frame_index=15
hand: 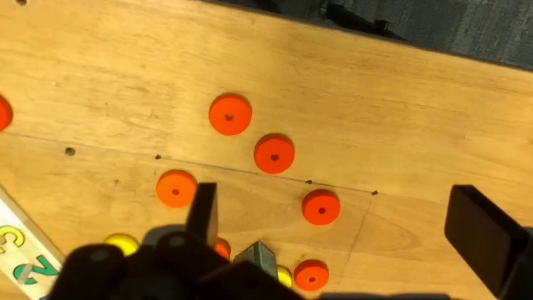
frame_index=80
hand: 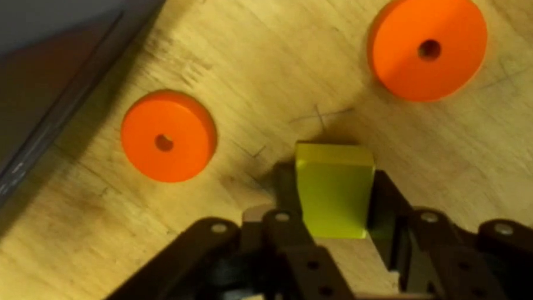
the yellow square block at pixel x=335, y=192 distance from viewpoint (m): 0.158
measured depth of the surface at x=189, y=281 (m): 0.099
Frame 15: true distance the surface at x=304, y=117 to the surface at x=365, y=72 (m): 0.065
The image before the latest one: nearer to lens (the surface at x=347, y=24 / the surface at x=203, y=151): surface at x=203, y=151
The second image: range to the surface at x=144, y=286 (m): 0.096
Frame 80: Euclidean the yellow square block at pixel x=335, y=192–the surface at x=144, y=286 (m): 0.083
